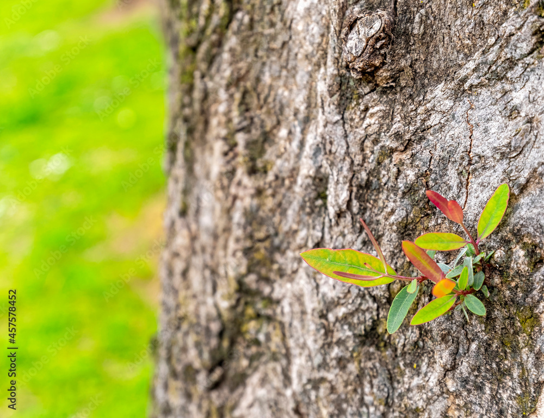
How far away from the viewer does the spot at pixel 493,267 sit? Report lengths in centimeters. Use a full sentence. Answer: The spot at pixel 493,267 has a depth from the camera of 37.8 centimeters.
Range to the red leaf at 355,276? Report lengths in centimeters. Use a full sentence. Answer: The red leaf at 355,276 has a depth from the camera of 37.0 centimeters.
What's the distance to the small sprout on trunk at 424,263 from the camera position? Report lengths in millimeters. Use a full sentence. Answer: From where the picture was taken, the small sprout on trunk at 424,263 is about 359 millimeters away.
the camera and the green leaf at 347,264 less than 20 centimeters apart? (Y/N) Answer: N
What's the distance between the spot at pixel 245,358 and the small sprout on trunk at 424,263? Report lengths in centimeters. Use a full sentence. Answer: A string stretched from the spot at pixel 245,358 to the small sprout on trunk at 424,263 would measure 24.8 centimeters.
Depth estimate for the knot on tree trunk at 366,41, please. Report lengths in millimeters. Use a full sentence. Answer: In camera coordinates, the knot on tree trunk at 366,41 has a depth of 405 millimeters.
